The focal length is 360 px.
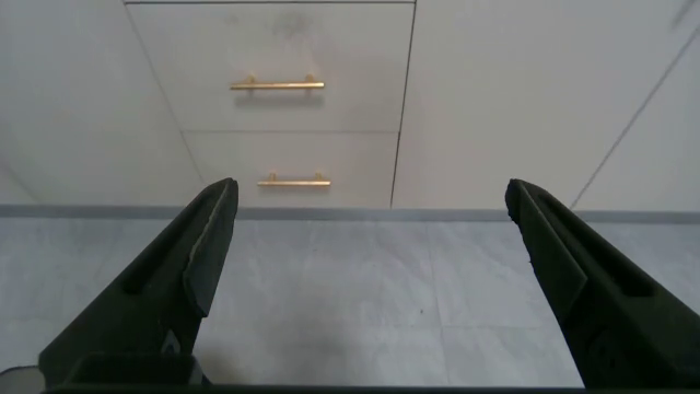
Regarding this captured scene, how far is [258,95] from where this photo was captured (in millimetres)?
672

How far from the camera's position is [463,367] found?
69.7 cm

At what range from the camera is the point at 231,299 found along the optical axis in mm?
788

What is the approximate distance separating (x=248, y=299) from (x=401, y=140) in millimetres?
479

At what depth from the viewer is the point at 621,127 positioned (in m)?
0.712

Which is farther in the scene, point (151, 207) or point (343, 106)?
point (151, 207)

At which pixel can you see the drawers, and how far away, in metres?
(295, 119), 0.721 metres

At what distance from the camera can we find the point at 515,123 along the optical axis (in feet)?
2.333

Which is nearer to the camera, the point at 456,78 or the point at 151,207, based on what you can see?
the point at 456,78

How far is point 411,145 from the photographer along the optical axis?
2.489ft

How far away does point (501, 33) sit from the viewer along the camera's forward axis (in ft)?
1.941

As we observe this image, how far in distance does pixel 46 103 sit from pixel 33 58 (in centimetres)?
10.1

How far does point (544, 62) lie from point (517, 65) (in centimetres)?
4.5

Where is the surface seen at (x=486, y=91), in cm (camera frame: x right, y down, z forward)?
(25.7, -19.2, 66.5)

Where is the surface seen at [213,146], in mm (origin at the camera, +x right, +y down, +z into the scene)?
(-289, -104, 773)

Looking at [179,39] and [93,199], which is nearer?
[179,39]

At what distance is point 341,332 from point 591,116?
0.662 m

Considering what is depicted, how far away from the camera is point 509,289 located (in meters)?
0.789
